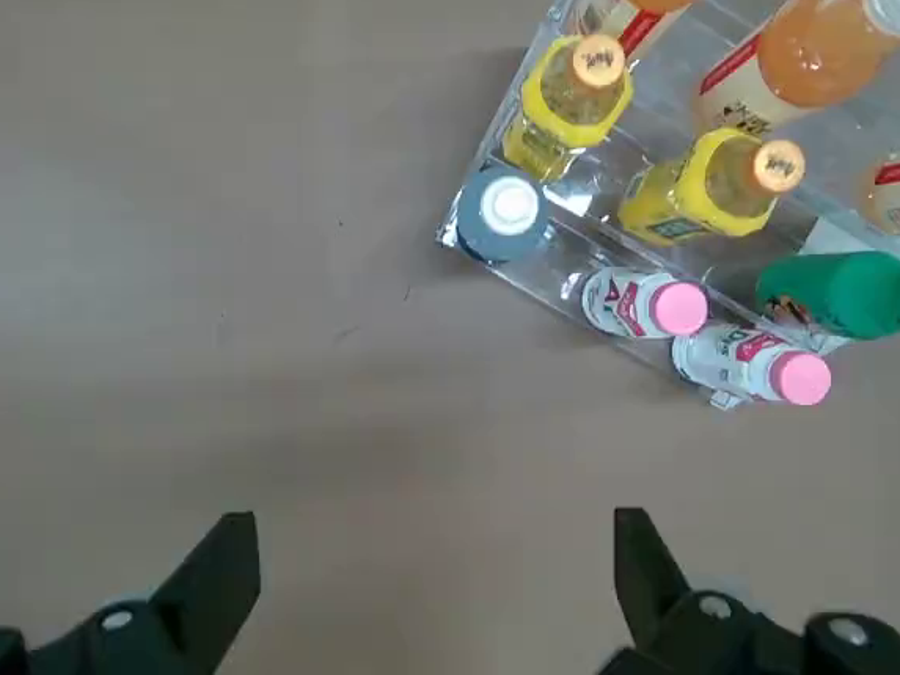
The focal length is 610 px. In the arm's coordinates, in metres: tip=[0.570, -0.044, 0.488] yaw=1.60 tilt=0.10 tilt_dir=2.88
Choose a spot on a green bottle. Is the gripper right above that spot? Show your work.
Green bottle: pixel (850, 295)
Going straight down, the gripper lands at: (455, 343)
Offset right in the picture ≈ 0.281 m
Offset up in the picture ≈ 0.049 m
Picture right, in the arm's axes = (cos(yaw), sin(yaw)) = (cos(1.60), sin(1.60)) = (-0.029, 1.000)
Picture up, in the arm's axes = (-sin(yaw), cos(yaw)) = (-1.000, -0.029)
Move = offset right × picture right + offset up × picture up = 0.281 × (-0.029, 1.000) + 0.049 × (-1.000, -0.029) = (-0.057, 0.280) m
Target = tip + move = (0.570, -0.044) + (-0.057, 0.280) = (0.513, 0.236) m
Distance to move = √((-0.057)² + 0.280²) = 0.286 m
Lined up (within 0.02 m)? 0.286 ≥ 0.02, so no
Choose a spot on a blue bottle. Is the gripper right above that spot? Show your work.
Blue bottle: pixel (501, 211)
Going straight down, the gripper lands at: (455, 343)
Offset right in the picture ≈ 0.034 m
Offset up in the picture ≈ 0.109 m
Picture right, in the arm's axes = (cos(yaw), sin(yaw)) = (cos(1.60), sin(1.60)) = (-0.029, 1.000)
Picture up, in the arm's axes = (-sin(yaw), cos(yaw)) = (-1.000, -0.029)
Move = offset right × picture right + offset up × picture up = 0.034 × (-0.029, 1.000) + 0.109 × (-1.000, -0.029) = (-0.110, 0.031) m
Target = tip + move = (0.570, -0.044) + (-0.110, 0.031) = (0.460, -0.013) m
Distance to move = √((-0.110)² + 0.031²) = 0.114 m
Lined up (within 0.02 m)? 0.114 ≥ 0.02, so no
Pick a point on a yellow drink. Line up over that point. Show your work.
Yellow drink: pixel (575, 102)
Going straight down, the gripper lands at: (455, 343)
Offset right in the picture ≈ 0.072 m
Offset up in the picture ≈ 0.163 m
Picture right, in the arm's axes = (cos(yaw), sin(yaw)) = (cos(1.60), sin(1.60)) = (-0.029, 1.000)
Picture up, in the arm's axes = (-sin(yaw), cos(yaw)) = (-1.000, -0.029)
Move = offset right × picture right + offset up × picture up = 0.072 × (-0.029, 1.000) + 0.163 × (-1.000, -0.029) = (-0.165, 0.067) m
Target = tip + move = (0.570, -0.044) + (-0.165, 0.067) = (0.405, 0.023) m
Distance to move = √((-0.165)² + 0.067²) = 0.178 m
Lined up already (within 0.02 m)? 0.178 ≥ 0.02, so no
